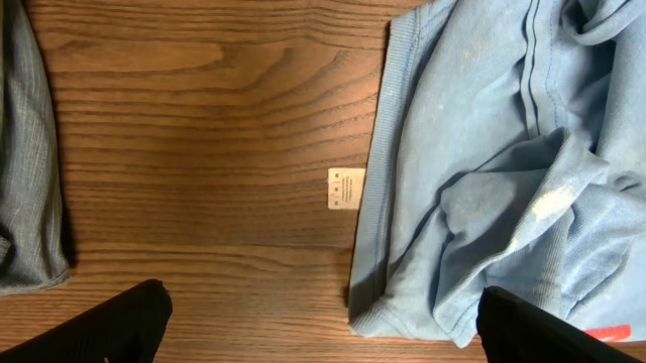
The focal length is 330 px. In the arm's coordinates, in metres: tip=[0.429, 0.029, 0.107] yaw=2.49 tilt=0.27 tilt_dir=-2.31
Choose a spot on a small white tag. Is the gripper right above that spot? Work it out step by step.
Small white tag: at (344, 177)
Going straight down, the gripper lands at: (318, 203)
Offset right in the picture ≈ 0.016 m
Offset up in the picture ≈ 0.016 m
Picture right, in the arm's axes = (cos(yaw), sin(yaw)) = (cos(2.49), sin(2.49)) = (-0.795, 0.606)
Picture up, in the arm's axes = (-sin(yaw), cos(yaw)) = (-0.606, -0.795)
Move = offset right * picture right + offset up * picture up = 0.016 * (-0.795, 0.606) + 0.016 * (-0.606, -0.795) = (-0.022, -0.003) m
New position = tip + move = (0.429, 0.029) + (-0.022, -0.003) = (0.407, 0.026) m
Length of the move = sqrt((-0.022)^2 + (-0.003)^2) = 0.022 m
Lined up (within 0.02 m)? 0.022 >= 0.02, so no
